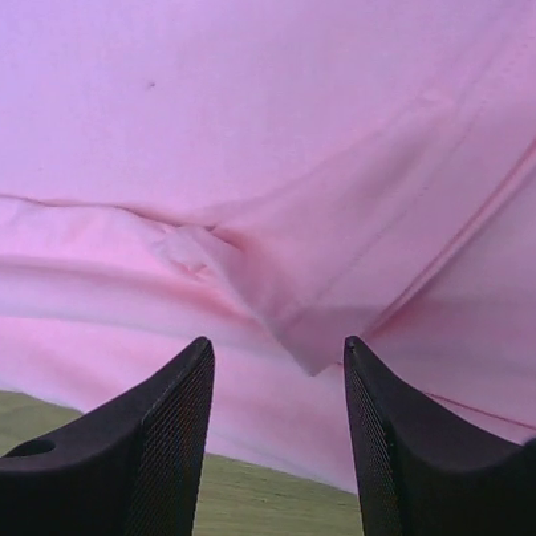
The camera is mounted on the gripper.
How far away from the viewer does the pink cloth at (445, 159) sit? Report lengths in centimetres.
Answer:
16.1
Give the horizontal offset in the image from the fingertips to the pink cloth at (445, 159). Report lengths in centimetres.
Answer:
right by 5.2
